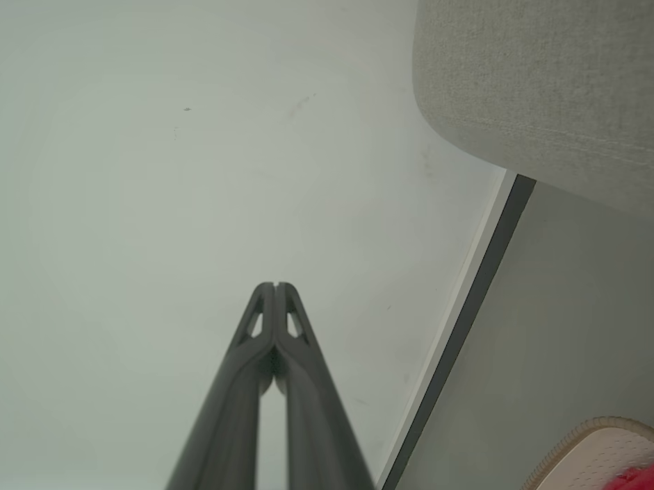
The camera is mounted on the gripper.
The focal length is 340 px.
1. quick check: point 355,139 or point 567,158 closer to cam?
Point 567,158.
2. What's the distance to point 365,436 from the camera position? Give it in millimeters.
844mm.
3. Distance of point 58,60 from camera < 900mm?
Yes.
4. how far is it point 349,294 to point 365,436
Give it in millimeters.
434mm.
